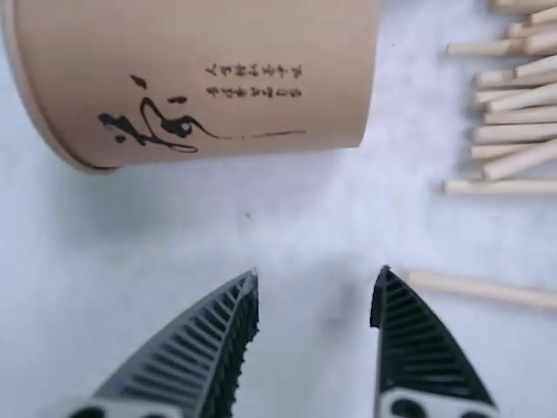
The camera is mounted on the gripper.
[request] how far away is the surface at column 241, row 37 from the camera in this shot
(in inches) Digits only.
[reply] 3.4
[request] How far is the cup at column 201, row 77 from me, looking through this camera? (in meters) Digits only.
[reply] 0.088
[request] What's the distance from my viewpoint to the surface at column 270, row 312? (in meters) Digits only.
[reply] 0.153
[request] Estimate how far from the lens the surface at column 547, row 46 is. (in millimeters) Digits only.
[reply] 133
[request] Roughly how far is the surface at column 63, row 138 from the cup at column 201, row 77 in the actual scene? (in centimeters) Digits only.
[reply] 3.8
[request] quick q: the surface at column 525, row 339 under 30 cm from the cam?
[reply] yes
